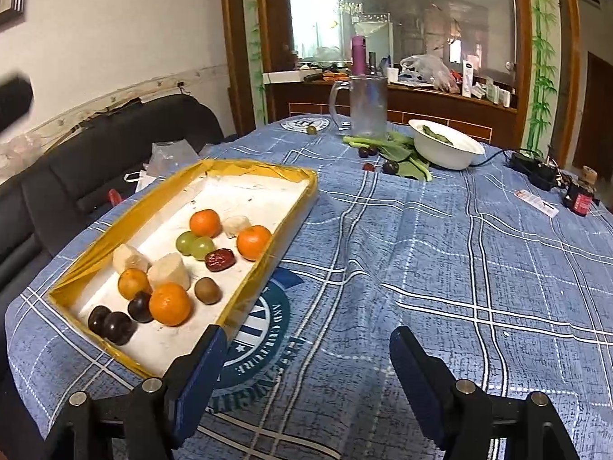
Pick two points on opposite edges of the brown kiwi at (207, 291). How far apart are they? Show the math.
Actual size ≈ 2.5 cm
Opposite edges: (197, 281), (218, 302)
Apparent size = √((218 - 197)² + (302 - 281)²) = 30 px
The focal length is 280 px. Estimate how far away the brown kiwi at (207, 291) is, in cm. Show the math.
Depth = focal length · actual size / apparent size = 280 · 2.5 / 30 = 23.3 cm
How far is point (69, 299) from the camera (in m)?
0.201
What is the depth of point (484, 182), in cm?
39.1
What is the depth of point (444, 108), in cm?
91.9
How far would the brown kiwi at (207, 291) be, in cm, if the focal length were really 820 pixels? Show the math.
Depth = focal length · actual size / apparent size = 820 · 2.5 / 30 = 68.3 cm
